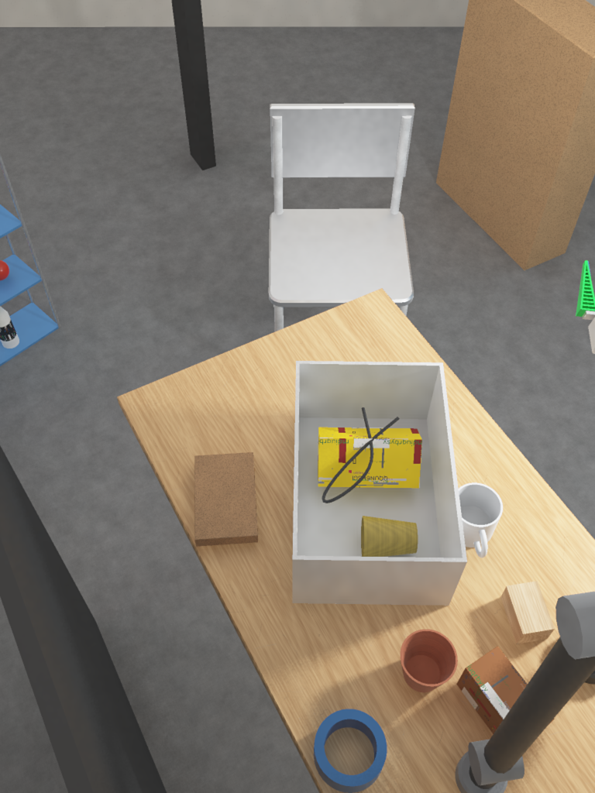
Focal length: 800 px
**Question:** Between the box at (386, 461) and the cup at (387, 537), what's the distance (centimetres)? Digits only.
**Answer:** 14

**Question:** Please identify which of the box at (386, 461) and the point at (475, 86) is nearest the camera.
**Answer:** box at (386, 461)

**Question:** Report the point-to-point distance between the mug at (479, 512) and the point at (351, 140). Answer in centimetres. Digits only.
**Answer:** 139

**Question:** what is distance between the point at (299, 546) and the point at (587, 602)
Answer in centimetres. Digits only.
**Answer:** 74

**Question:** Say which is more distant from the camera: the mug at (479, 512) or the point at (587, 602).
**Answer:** mug at (479, 512)

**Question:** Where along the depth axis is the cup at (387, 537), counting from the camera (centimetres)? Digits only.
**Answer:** 132

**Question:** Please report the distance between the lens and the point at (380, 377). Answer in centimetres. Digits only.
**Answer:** 144

